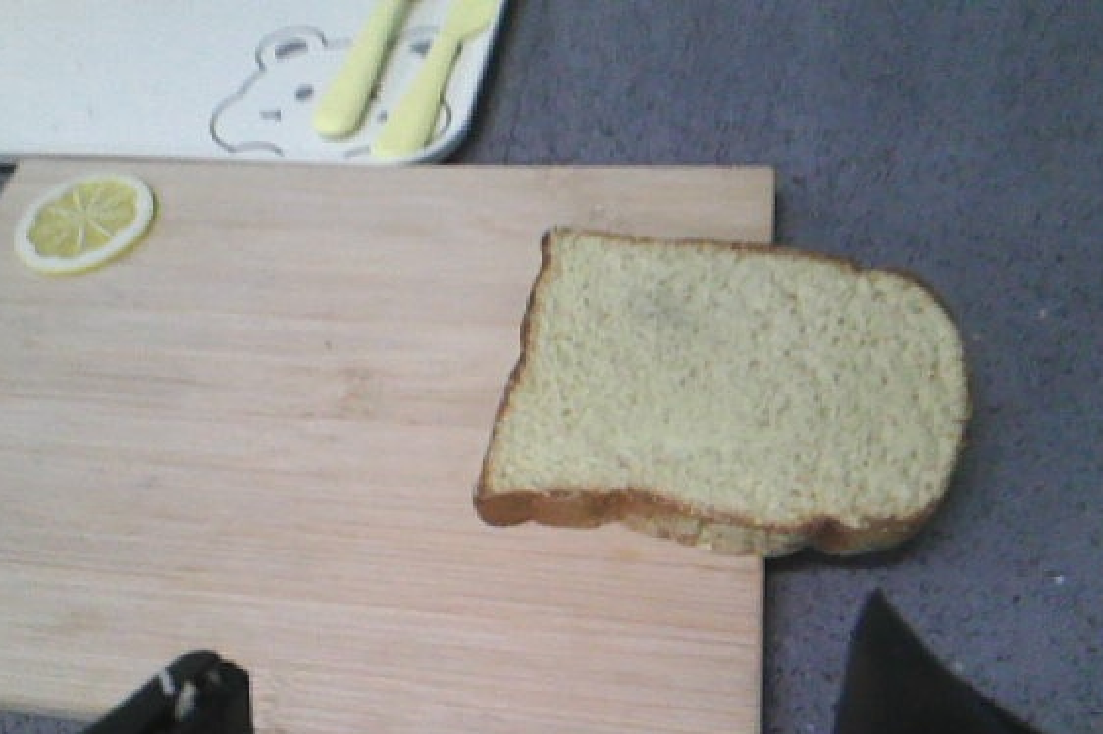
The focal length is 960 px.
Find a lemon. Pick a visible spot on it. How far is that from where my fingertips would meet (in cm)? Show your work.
Where the fingertips would meet: pixel (544, 713), depth ≈ 11.7 cm
Lemon: pixel (91, 216), depth ≈ 40.2 cm
Ahead = object depth - fingertip depth = 40.2 - 11.7 = 28.5 cm
Right of the fingertips ≈ -18.0 cm
Down from the fingertips ≈ -12.7 cm
Total distance = √(ahead² + right² + down²) = √(28.5² + (-18.0)² + (-12.7)²) = 36.0 cm
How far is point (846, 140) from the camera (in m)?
0.40
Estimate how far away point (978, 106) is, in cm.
39.9
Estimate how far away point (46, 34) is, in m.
0.51
